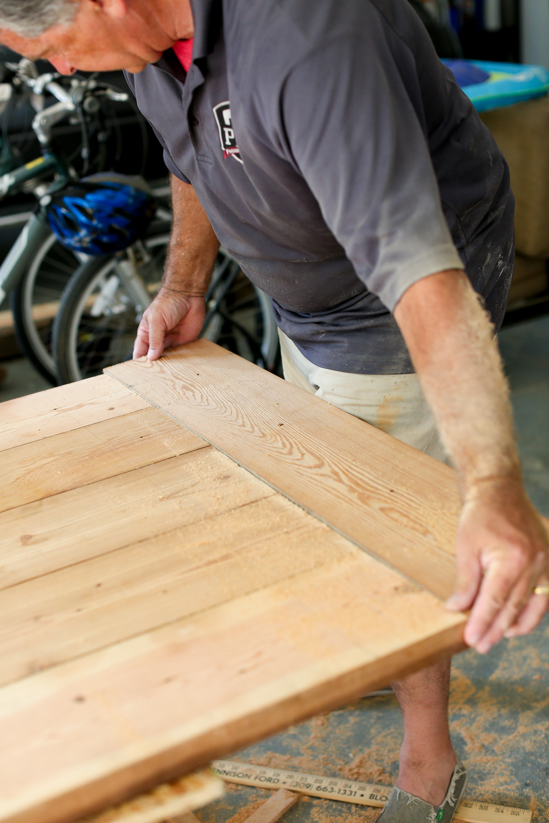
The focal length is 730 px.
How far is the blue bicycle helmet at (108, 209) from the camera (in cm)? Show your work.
Opposite edges: (46, 211), (154, 211)
Physical size ~ 36.7 cm
Apparent size = 154 - 46 = 108 px
Distance from the camera = focal length * physical size / apparent size = 730 * 36.7 / 108 = 248.1 cm
